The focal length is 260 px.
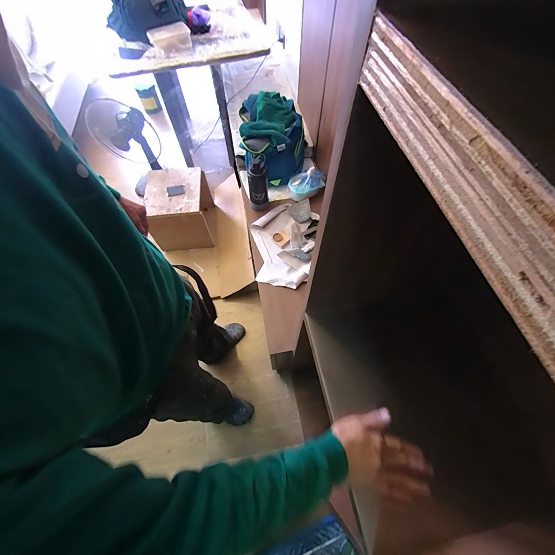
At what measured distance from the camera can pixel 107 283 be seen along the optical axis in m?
0.268

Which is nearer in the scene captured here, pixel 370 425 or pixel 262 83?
pixel 370 425

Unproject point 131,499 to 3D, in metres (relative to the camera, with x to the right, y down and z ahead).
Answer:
(-0.126, 0.191, 0.227)

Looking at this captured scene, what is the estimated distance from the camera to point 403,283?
19.13 inches

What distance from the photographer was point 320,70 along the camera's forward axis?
1083 millimetres

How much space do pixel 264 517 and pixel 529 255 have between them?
385 mm

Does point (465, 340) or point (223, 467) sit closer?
point (223, 467)

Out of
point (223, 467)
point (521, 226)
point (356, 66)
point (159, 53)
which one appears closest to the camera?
point (521, 226)

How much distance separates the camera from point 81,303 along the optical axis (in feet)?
0.746

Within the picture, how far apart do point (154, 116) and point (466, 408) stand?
2.562 m

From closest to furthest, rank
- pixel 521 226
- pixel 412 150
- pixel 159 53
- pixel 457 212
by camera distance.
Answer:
pixel 521 226 → pixel 457 212 → pixel 412 150 → pixel 159 53

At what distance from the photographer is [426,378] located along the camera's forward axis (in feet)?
1.609

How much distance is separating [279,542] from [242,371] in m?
0.617

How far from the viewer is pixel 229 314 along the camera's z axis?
4.652ft

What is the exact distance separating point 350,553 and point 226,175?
1979 millimetres

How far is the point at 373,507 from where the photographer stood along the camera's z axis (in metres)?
0.417

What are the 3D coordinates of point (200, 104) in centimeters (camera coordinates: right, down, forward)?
(-57.5, -129.6, 197.2)

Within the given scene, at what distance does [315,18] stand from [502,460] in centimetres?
141.4

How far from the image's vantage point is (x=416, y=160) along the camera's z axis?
0.141 metres

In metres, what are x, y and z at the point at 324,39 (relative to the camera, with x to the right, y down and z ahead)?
(0.178, -0.896, 0.991)

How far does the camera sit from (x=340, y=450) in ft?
1.313

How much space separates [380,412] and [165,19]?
1689 mm
